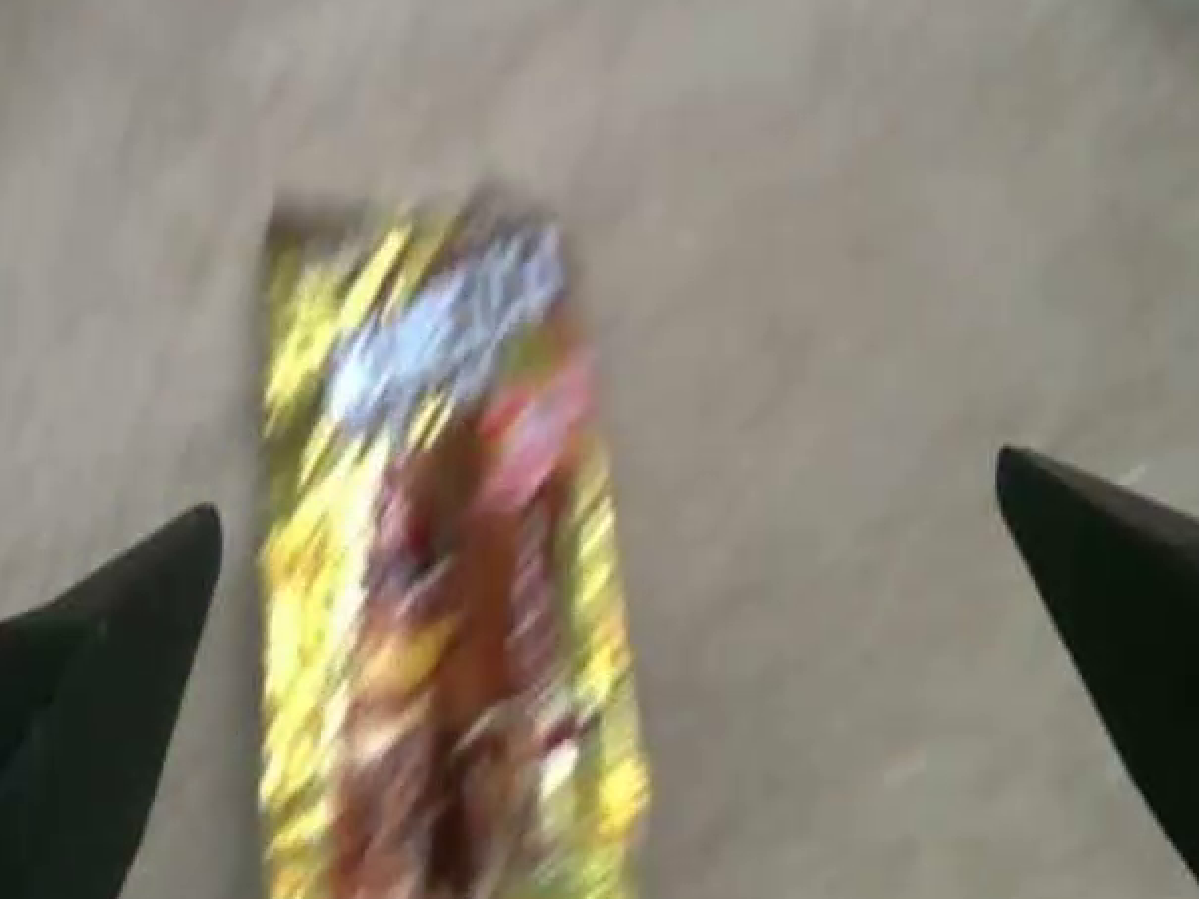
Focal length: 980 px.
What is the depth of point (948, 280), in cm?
25.2
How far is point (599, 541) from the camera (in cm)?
20.8
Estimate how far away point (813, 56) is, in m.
0.282
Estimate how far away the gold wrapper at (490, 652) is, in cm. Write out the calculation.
Actual size ~ 7.4 cm
Edges: (262, 652), (629, 652)
Size in pixels = 629 - 262 = 367 px
Distance = focal length * actual size / size in pixels = 980 * 7.4 / 367 = 19.8 cm
